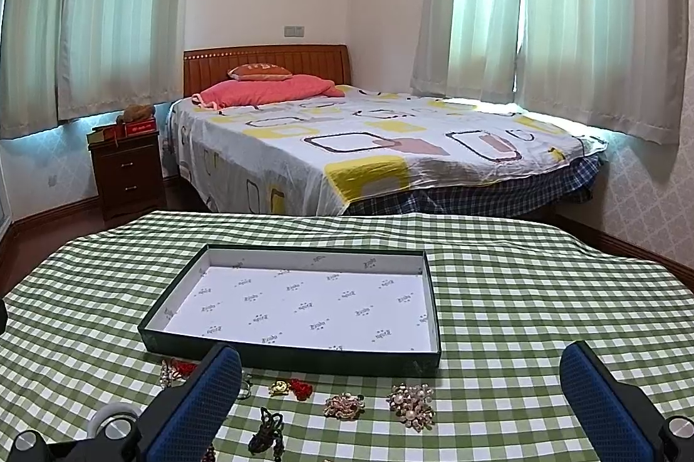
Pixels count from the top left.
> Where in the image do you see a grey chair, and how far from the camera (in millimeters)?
I can't answer that: there isn't a grey chair in the photo.
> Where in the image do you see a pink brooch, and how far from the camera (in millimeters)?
(343, 405), 320 mm
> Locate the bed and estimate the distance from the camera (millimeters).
(376, 154), 935 mm
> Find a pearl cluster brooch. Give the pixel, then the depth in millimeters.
(413, 403), 326 mm
